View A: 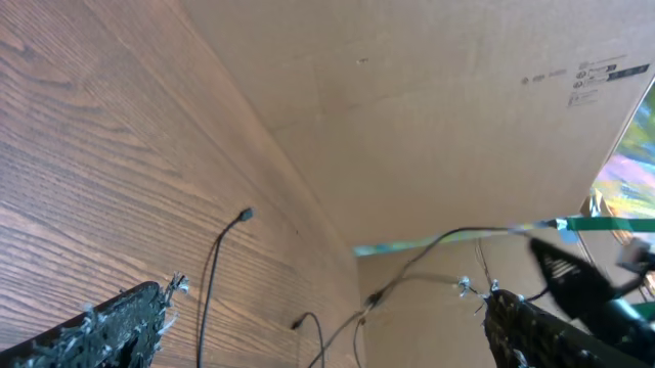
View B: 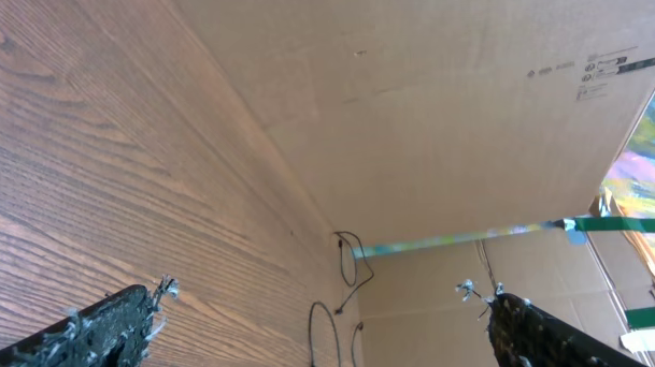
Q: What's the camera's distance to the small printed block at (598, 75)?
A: 64.5 cm
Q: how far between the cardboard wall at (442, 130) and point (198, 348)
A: 61.7 cm
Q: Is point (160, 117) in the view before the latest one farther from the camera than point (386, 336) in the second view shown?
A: no
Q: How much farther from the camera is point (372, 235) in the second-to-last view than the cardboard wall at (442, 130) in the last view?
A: 41.4 cm
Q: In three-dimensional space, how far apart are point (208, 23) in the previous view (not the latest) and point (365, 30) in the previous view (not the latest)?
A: 24.8 cm
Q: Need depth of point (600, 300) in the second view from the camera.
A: 99.9 cm
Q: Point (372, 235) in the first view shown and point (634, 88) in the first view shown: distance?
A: 78.2 cm
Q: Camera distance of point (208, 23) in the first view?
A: 51.1 cm
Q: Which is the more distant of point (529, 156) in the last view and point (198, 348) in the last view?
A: point (529, 156) in the last view
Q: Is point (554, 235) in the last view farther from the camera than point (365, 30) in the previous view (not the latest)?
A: yes
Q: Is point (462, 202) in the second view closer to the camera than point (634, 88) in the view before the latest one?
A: no
